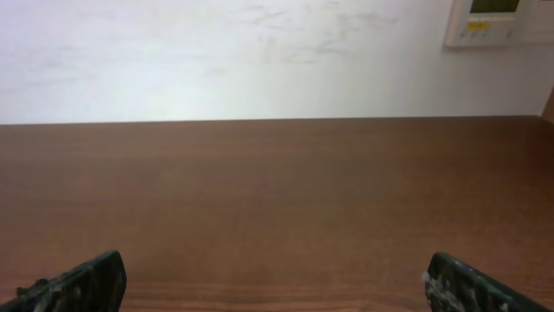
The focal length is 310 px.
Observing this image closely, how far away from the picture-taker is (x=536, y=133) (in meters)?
0.56

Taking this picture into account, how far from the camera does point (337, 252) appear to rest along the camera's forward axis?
319 millimetres

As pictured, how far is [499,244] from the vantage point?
1.068ft

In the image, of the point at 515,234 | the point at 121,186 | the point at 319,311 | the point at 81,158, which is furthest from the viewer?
the point at 81,158

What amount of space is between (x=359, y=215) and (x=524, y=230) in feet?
0.59

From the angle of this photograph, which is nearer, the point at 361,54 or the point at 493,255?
the point at 493,255

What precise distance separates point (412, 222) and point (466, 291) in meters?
0.31

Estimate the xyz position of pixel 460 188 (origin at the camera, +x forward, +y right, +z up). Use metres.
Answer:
(0.414, 0.249, -0.044)

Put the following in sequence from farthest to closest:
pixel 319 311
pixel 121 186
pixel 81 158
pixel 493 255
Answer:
pixel 81 158 > pixel 121 186 > pixel 493 255 > pixel 319 311

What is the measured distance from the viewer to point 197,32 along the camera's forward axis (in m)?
0.54

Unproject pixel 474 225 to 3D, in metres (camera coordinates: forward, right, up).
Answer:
(0.352, 0.229, -0.080)

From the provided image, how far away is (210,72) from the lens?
22.74 inches

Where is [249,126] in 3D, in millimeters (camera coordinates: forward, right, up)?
(602, -54, 57)

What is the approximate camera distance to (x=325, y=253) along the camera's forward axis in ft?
1.04

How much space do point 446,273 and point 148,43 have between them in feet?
1.94

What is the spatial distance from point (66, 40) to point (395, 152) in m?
0.60

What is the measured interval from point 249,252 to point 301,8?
41.6 cm

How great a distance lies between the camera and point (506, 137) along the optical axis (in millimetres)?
542

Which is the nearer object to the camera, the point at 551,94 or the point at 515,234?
the point at 515,234

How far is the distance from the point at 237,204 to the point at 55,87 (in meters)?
0.46

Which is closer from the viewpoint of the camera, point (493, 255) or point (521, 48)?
point (493, 255)

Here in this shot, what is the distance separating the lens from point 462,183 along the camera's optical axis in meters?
0.42

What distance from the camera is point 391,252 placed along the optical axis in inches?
12.53
